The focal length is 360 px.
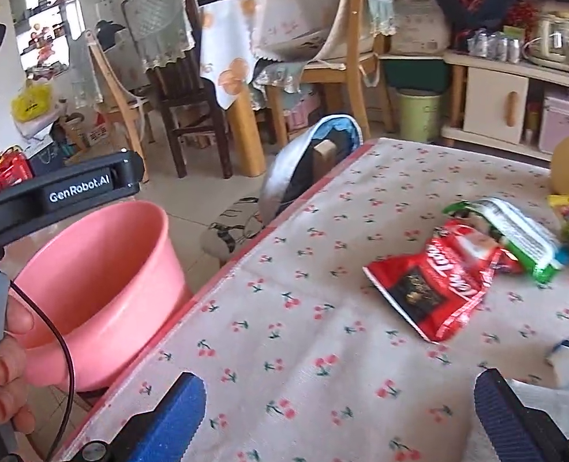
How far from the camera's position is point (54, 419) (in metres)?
0.75

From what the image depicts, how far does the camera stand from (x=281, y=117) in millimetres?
1568

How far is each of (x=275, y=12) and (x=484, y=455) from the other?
4.779ft

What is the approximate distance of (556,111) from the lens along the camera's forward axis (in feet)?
3.16

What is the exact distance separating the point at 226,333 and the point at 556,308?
25.2cm

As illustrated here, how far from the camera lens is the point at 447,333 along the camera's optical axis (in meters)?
0.21

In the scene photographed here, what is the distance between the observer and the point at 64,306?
14.27 inches

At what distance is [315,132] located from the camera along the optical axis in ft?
1.71

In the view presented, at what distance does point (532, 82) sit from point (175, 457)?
1501mm

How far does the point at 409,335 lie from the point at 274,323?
97 mm

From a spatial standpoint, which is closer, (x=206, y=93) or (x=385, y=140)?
(x=385, y=140)

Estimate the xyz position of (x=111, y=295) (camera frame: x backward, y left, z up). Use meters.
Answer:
(-0.409, 0.222, -0.073)

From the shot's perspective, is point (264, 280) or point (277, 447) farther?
point (264, 280)

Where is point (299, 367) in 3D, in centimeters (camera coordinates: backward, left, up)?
(-22.0, -0.8, -8.8)

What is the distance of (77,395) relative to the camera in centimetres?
25.2

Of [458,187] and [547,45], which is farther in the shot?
[547,45]

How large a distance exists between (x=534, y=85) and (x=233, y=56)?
114.8cm

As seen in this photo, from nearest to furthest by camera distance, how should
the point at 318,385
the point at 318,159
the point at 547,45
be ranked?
the point at 318,385
the point at 318,159
the point at 547,45

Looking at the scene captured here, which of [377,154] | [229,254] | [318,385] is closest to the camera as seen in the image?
[318,385]

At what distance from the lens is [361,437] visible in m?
0.17

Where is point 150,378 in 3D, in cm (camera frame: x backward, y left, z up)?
(-23.5, 10.3, -10.4)

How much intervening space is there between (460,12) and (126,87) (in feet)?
5.31

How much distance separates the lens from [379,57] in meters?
1.42
